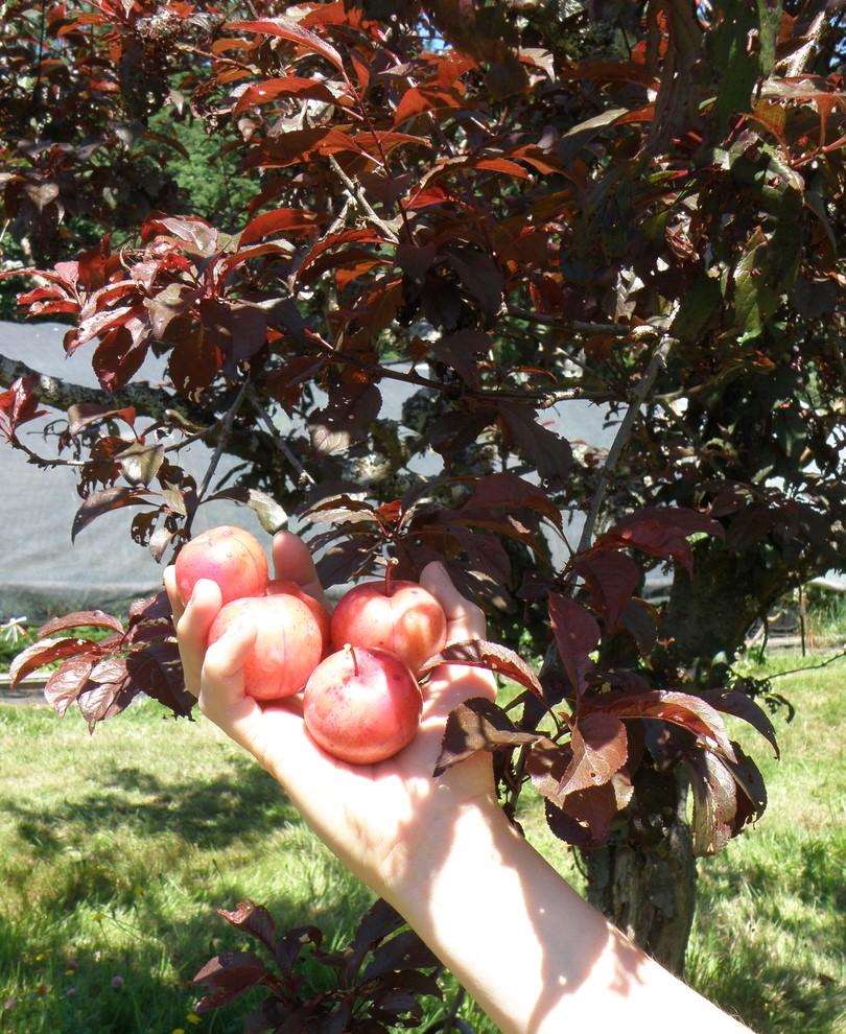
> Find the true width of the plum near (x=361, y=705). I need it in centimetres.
4.7 cm
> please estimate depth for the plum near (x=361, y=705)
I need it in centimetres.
62.2 cm
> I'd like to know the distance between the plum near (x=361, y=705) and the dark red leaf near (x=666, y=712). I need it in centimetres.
12.1 cm
